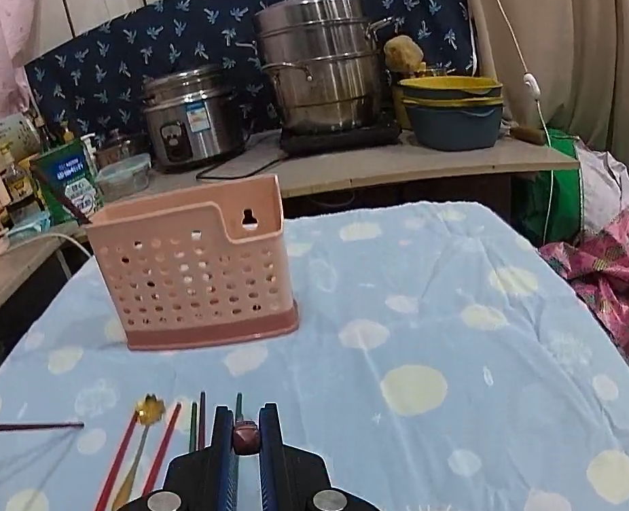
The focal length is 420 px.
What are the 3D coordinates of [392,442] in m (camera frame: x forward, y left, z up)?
(0.276, -0.059, -0.130)

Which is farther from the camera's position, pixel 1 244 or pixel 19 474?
pixel 1 244

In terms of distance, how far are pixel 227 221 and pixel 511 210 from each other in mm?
760

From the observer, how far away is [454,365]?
0.34 m

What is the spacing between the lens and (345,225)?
0.63 meters

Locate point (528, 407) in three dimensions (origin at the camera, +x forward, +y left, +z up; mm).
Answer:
(282, -171, -109)

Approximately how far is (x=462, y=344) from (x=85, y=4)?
1.53m

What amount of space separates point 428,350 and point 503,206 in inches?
26.34

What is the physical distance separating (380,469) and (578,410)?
0.17 meters

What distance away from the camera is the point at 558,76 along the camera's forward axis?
1048 mm

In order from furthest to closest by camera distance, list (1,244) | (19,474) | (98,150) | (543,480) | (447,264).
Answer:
(98,150) > (1,244) > (447,264) > (19,474) > (543,480)

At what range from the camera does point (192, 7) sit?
1088 millimetres

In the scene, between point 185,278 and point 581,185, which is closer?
point 185,278

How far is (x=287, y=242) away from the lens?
596 mm

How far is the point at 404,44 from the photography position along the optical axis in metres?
0.97

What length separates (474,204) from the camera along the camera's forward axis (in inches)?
26.09

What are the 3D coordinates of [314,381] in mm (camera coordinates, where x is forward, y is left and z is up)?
(342, -2, -104)

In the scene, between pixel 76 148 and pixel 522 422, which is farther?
pixel 76 148

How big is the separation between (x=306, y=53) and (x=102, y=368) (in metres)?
0.76

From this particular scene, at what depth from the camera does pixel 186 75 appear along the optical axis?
95.7cm

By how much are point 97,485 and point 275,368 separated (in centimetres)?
18.3

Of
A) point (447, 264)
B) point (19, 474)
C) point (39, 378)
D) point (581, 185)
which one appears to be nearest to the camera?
point (19, 474)

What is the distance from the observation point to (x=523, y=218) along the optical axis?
93.9 cm
